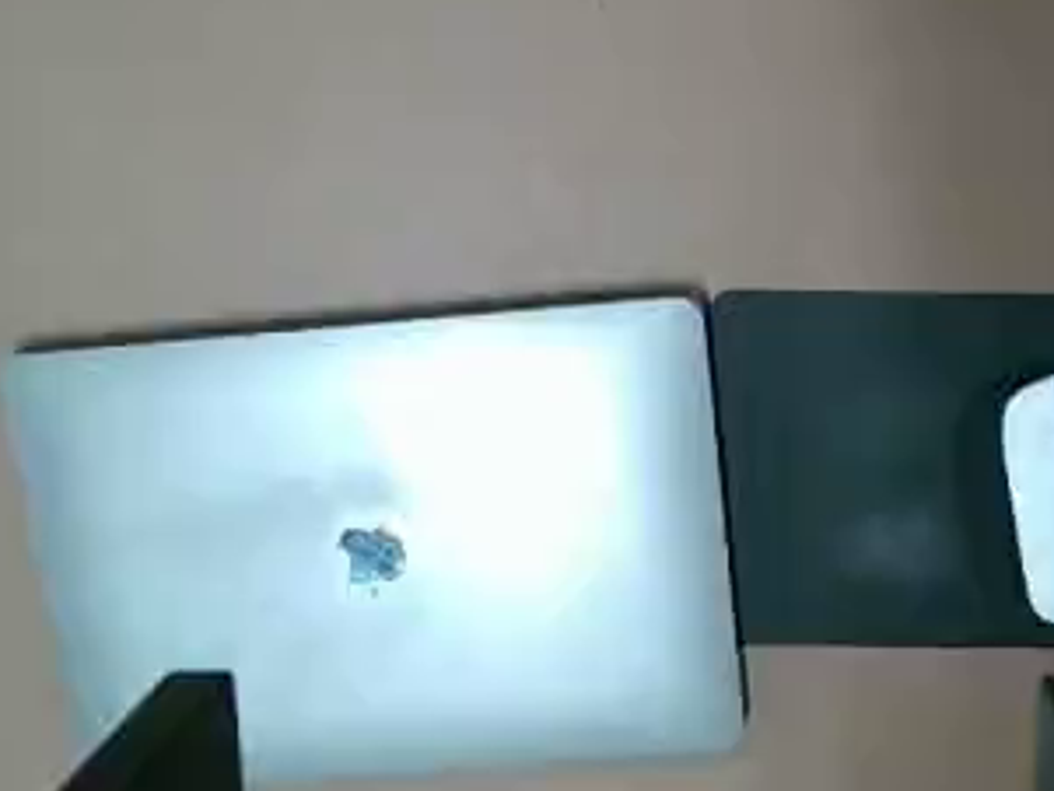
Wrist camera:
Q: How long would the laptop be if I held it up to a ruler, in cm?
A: I'd guess 30.6 cm.
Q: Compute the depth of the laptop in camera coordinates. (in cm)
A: The depth is 59.6 cm.
